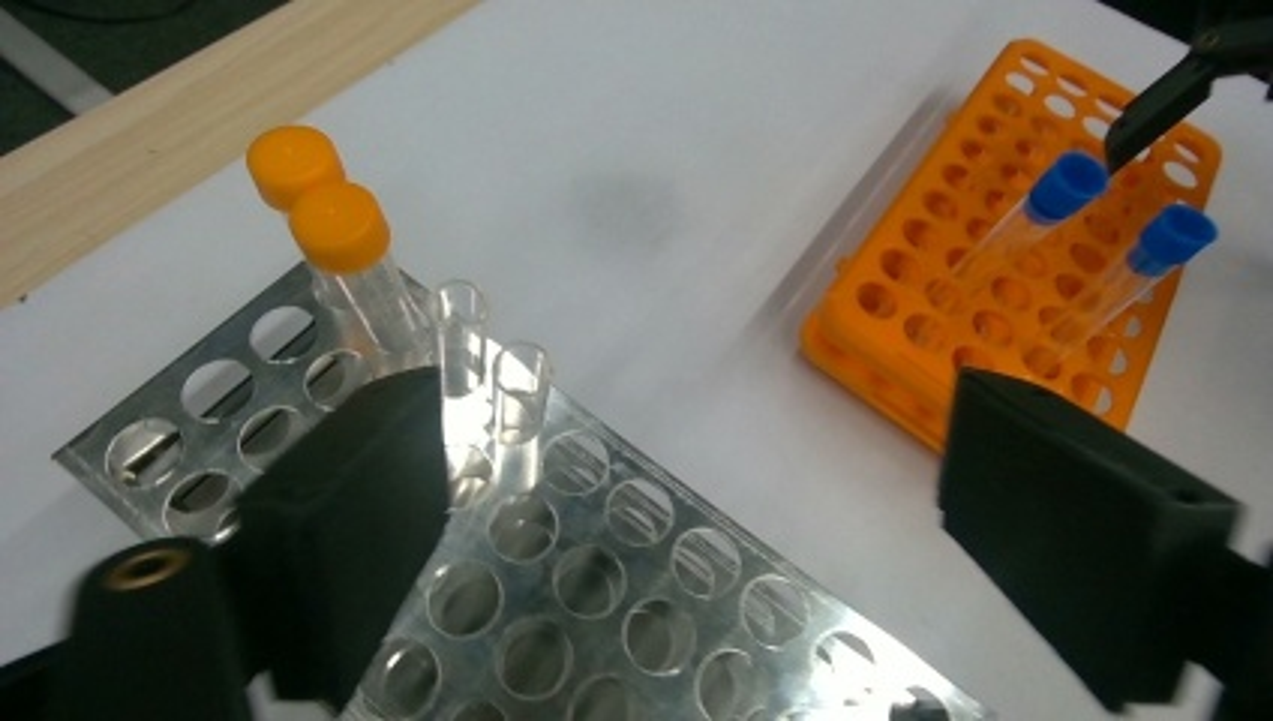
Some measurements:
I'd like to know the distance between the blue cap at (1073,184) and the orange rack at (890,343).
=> 8.2 cm
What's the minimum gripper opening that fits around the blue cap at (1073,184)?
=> 1.4 cm
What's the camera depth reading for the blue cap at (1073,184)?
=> 19.4 cm
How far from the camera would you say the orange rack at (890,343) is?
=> 25.3 cm
